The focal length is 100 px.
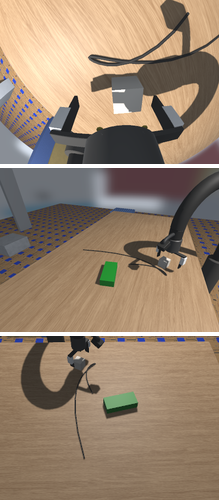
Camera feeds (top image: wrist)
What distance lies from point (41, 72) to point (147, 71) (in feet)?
0.596

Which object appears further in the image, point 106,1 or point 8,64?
point 8,64

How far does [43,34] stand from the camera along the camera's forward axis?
12.4cm

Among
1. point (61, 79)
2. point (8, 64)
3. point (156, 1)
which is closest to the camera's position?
point (156, 1)

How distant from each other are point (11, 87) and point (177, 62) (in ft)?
6.582

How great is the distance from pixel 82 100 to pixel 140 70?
11.4 cm

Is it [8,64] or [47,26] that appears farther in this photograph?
[8,64]

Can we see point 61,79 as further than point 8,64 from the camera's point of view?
No

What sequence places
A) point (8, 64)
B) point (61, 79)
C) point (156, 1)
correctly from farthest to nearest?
point (8, 64), point (61, 79), point (156, 1)

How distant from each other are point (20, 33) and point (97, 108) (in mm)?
208

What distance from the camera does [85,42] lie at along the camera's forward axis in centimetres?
13.3

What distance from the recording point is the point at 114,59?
0.457 ft

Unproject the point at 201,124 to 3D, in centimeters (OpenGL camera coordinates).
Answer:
(33.2, -15.2, -23.1)

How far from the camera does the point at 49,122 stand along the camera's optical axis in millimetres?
1317

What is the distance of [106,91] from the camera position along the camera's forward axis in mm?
168

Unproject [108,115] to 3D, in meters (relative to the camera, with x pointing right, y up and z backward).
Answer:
(-0.003, -0.067, -0.192)

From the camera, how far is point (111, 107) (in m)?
0.183

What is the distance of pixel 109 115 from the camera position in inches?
7.60

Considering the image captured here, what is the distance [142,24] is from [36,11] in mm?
168

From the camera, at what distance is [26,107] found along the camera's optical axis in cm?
137.2

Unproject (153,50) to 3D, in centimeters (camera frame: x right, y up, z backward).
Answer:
(6.4, 4.6, -13.2)

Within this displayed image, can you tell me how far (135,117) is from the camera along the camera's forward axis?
0.640 feet

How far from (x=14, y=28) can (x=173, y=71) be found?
0.307 meters
